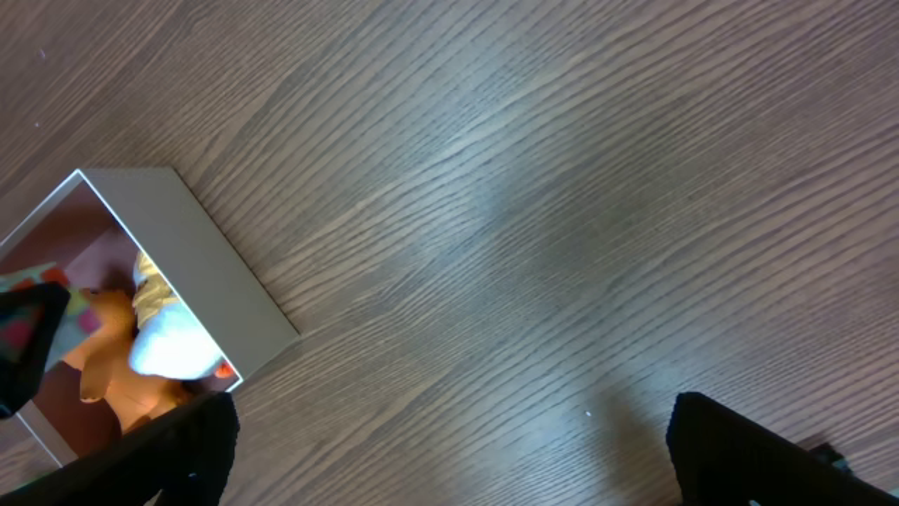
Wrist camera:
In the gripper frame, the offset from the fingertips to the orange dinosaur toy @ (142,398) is 26.2 cm left, 20.6 cm down and 22.7 cm forward.
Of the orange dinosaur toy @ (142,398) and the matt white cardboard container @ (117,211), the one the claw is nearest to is the matt white cardboard container.
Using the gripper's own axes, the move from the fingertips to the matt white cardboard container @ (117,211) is 23.7 cm left, 3.7 cm down and 23.2 cm forward.
